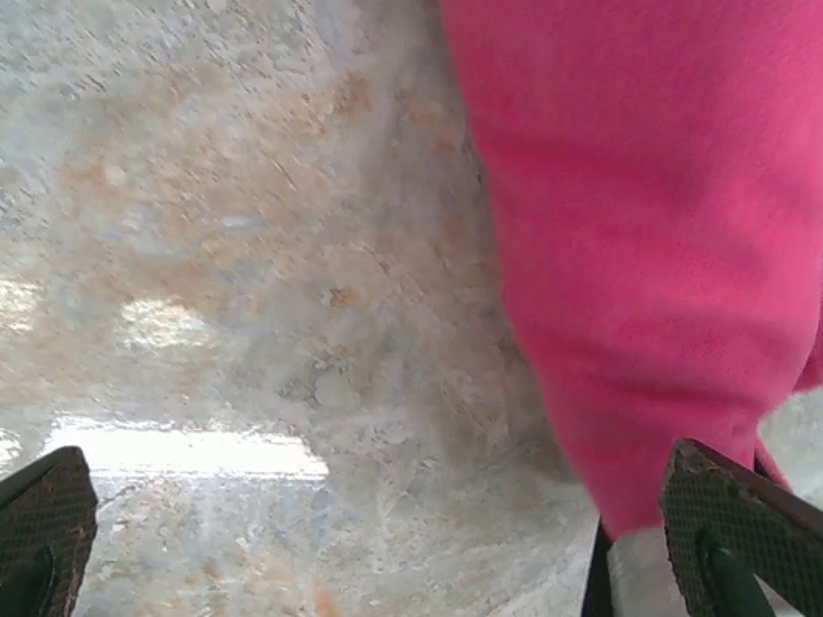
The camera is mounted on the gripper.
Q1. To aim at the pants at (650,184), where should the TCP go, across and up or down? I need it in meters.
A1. Right by 0.063 m and up by 0.026 m.

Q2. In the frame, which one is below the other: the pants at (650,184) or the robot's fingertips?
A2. The robot's fingertips.

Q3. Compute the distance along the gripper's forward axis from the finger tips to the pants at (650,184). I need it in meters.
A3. 0.064 m.

